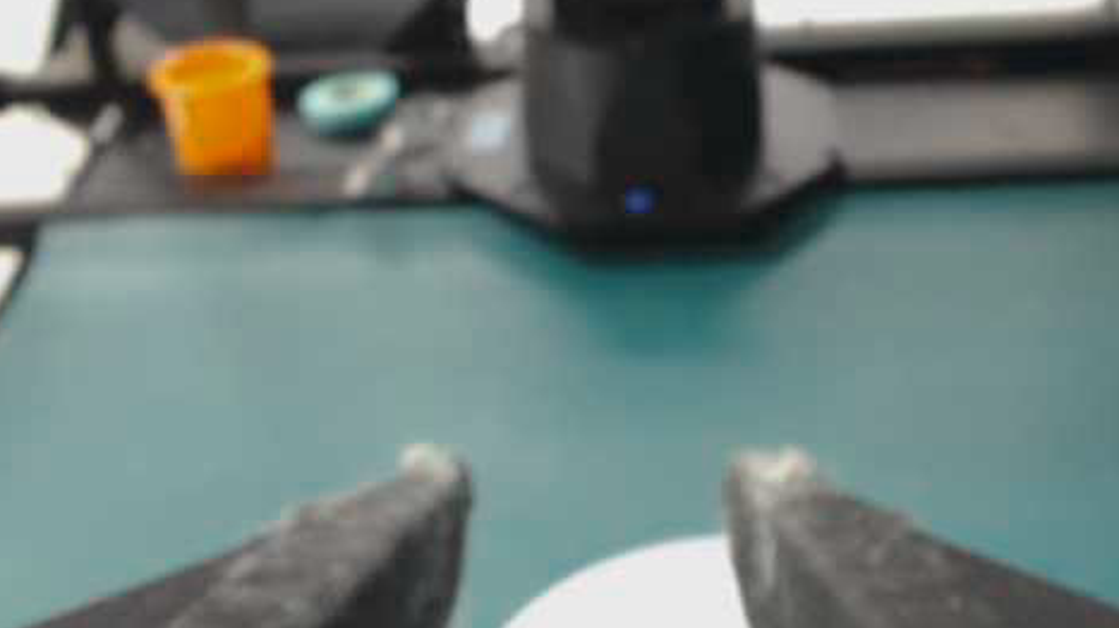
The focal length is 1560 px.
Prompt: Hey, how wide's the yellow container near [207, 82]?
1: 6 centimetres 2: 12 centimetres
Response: 1

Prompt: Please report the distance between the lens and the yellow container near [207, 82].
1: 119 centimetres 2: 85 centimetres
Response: 2

